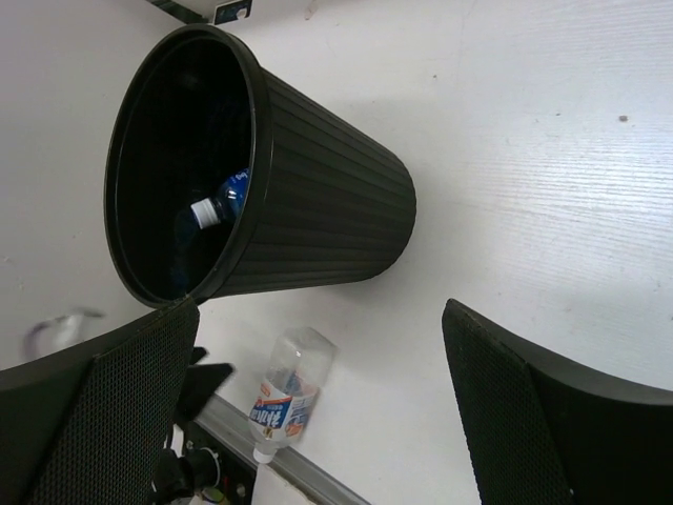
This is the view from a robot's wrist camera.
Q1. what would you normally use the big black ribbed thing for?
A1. holding rubbish

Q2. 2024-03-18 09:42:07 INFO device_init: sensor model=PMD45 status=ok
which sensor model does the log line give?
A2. PMD45

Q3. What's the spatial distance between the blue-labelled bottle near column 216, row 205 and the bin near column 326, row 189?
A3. roughly 170 mm

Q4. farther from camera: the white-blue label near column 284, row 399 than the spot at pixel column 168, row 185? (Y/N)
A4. Y

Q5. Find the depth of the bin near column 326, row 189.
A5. roughly 339 mm

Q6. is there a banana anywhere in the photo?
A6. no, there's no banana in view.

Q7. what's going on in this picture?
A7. a black ribbed bin lies tipped over on a pale surface with a bottle inside it, and a clear plastic bottle lies nearby, with dark gripper jaws at the bottom of the view.

